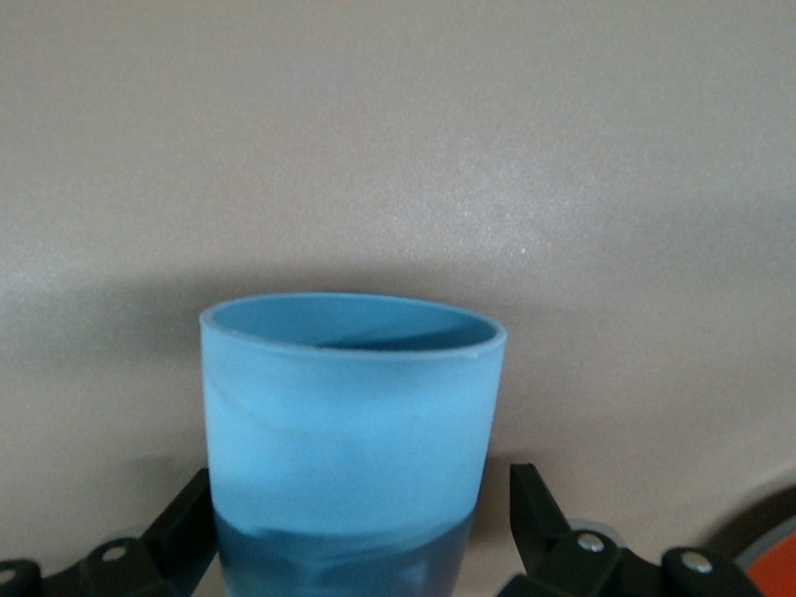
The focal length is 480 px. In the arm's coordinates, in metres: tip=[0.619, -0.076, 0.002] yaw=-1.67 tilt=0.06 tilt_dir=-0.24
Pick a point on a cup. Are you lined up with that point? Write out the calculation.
Cup: at (350, 403)
Going straight down, the gripper lands at: (369, 475)
Gap right in the picture ≈ 0.000 m
Gap up in the picture ≈ 0.042 m
Picture right, in the arm's axes = (cos(yaw), sin(yaw)) = (cos(-1.67), sin(-1.67)) = (-0.099, -0.995)
Picture up, in the arm's axes = (-sin(yaw), cos(yaw)) = (0.995, -0.099)
Move = gap right × picture right + gap up × picture up = 0.000 × (-0.099, -0.995) + 0.042 × (0.995, -0.099) = (0.042, -0.004) m
New position = tip + move = (0.619, -0.076) + (0.042, -0.004) = (0.661, -0.080) m
Distance to move = √(0.042² + (-0.004)²) = 0.042 m
Lined up (within 0.02 m)? 0.042 ≥ 0.02, so no
